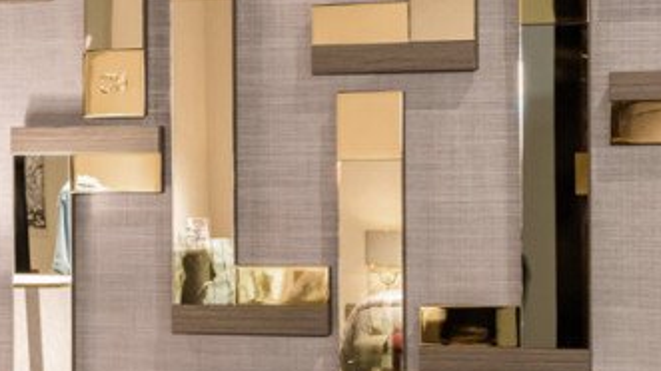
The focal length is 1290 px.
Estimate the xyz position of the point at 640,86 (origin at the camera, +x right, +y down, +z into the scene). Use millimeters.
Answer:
(406, -130, 1664)

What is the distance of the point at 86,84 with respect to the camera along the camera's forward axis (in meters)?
1.89

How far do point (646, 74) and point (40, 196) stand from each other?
88 centimetres

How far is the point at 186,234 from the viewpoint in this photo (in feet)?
6.06

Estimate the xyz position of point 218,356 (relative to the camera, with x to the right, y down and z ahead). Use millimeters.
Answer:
(-158, 242, 1847)

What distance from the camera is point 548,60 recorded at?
170cm

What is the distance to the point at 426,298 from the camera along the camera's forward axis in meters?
1.76

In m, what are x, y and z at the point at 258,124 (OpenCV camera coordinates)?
(-0.10, -0.09, 1.83)

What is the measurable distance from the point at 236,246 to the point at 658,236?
0.59 m

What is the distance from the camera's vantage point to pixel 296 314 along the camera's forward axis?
1.80 meters

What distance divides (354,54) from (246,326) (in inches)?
16.1

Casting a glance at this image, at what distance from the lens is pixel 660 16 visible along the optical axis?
5.48ft

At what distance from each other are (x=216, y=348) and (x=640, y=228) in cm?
62

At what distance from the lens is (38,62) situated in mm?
1928

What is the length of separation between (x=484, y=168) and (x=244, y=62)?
0.38 metres

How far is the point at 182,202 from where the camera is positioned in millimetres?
1849

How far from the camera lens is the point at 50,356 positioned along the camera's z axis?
1907mm

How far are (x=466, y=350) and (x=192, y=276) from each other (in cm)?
40
